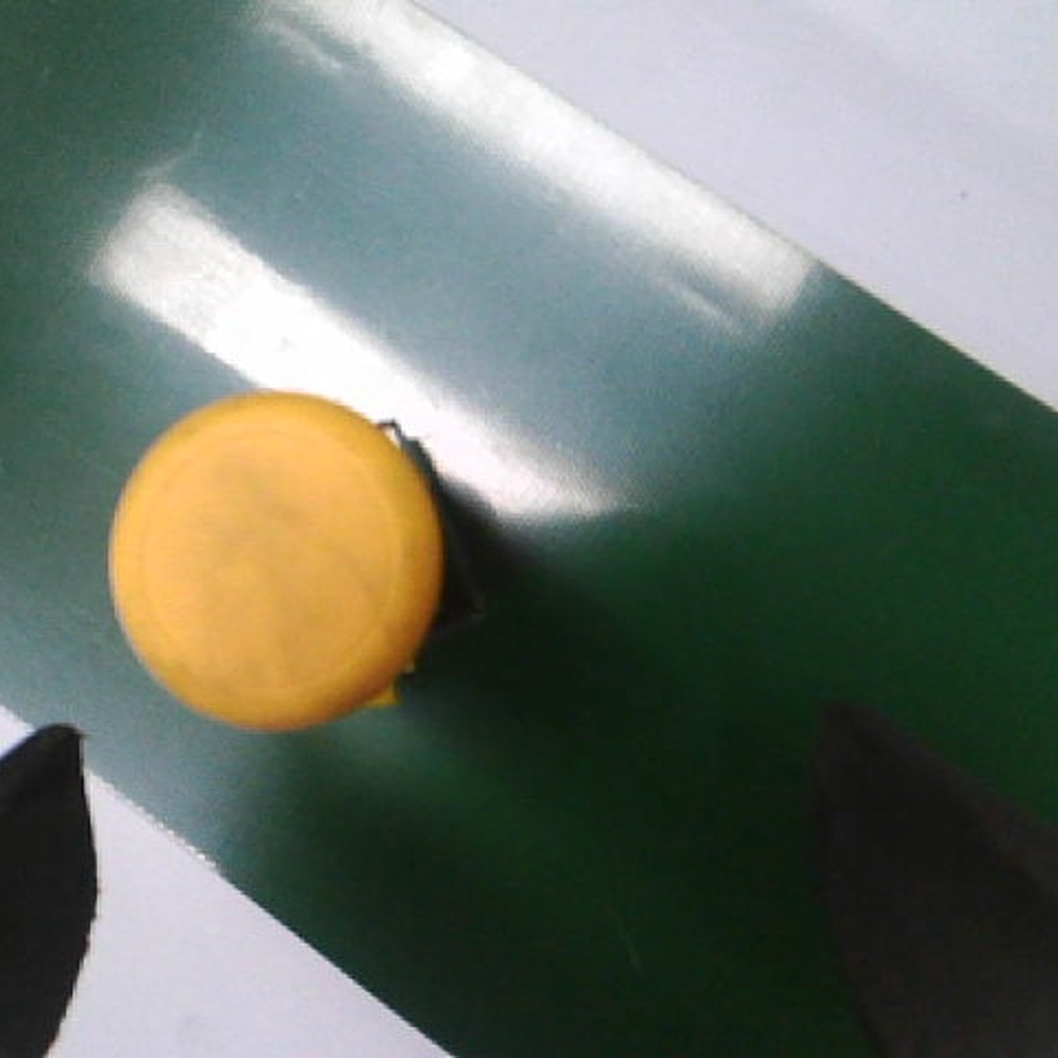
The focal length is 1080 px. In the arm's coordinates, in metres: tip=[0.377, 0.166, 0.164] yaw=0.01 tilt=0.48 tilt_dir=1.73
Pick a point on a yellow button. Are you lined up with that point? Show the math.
Yellow button: pixel (276, 527)
Where the gripper would land: (500, 734)
Offset right in the image ≈ -0.019 m
Offset up in the image ≈ 0.029 m
Image right, in the arm's axes = (cos(yaw), sin(yaw)) = (cos(0.01), sin(0.01)) = (1.000, 0.010)
Image up, in the arm's axes = (-sin(yaw), cos(yaw)) = (-0.010, 1.000)
Move = offset right · image right + offset up · image up = -0.019 · (1.000, 0.010) + 0.029 · (-0.010, 1.000) = (-0.019, 0.029) m
New position = tip + move = (0.377, 0.166) + (-0.019, 0.029) = (0.358, 0.195) m
Length of the move = √((-0.019)² + 0.029²) = 0.035 m
Lined up (within 0.02 m)? 0.035 ≥ 0.02, so no
